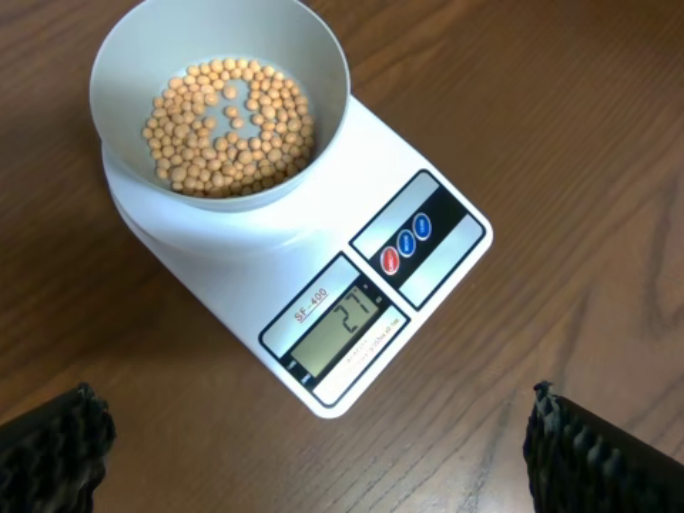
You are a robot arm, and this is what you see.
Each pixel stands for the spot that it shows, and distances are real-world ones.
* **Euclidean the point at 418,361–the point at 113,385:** 17 centimeters
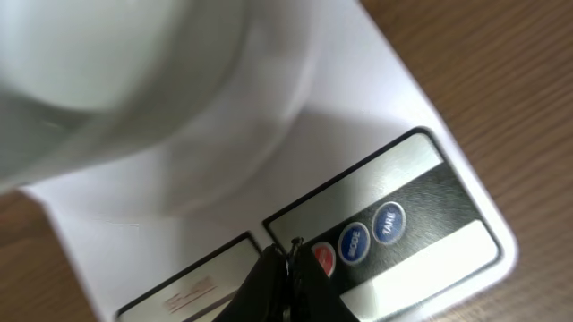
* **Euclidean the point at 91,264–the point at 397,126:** 13 centimeters
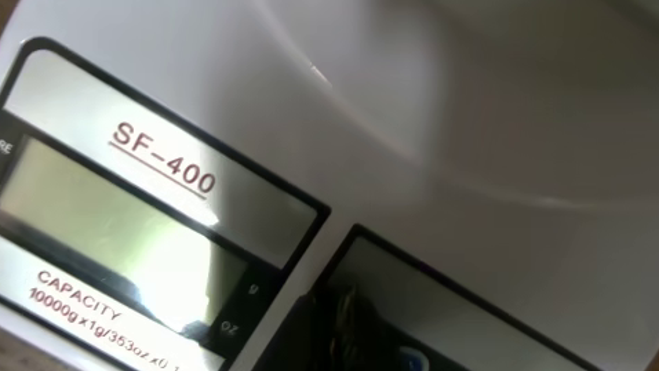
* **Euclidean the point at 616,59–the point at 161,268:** 10 centimeters
